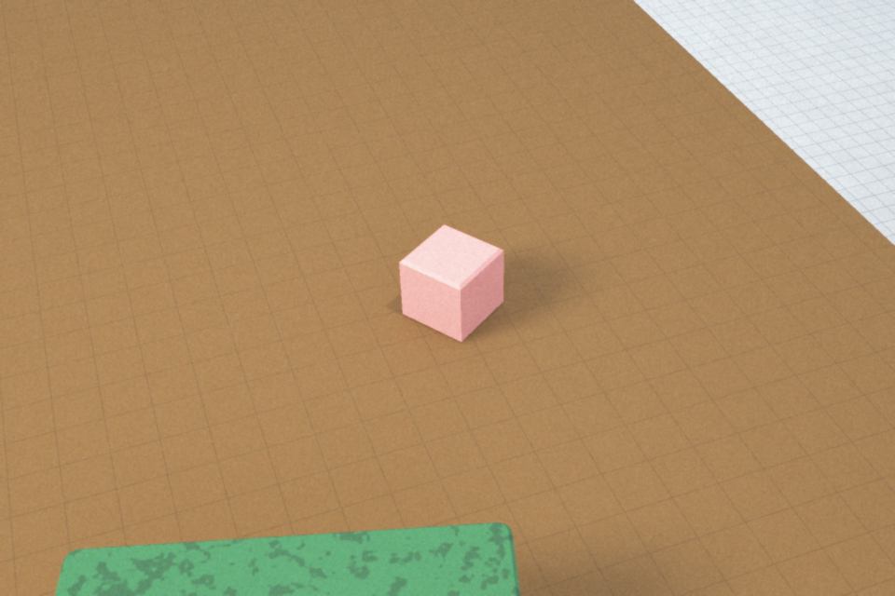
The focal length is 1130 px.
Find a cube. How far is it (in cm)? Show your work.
Position in the image: (452, 282)
Edges: (429, 326), (472, 237)
Size in pixels = sqrt((472 - 429)^2 + (326 - 237)^2) = 99 px
Real size ≈ 3.2 cm
Distance from the camera = focal length * real size / size in pixels = 1130 * 3.2 / 99 = 36.5 cm
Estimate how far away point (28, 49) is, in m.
0.521
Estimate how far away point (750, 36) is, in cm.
239.6
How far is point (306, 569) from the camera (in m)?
0.260
